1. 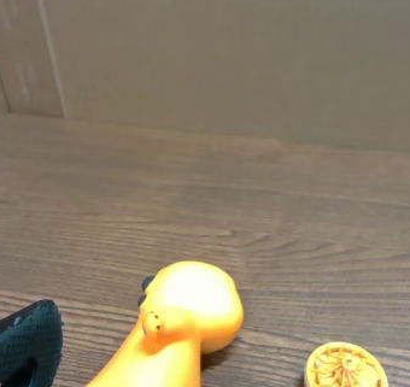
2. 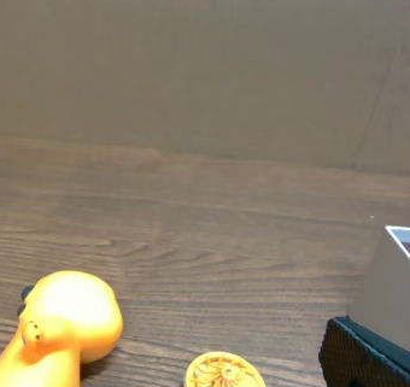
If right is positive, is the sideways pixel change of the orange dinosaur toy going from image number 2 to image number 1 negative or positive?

Positive.

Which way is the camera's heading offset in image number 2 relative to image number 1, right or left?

Right.

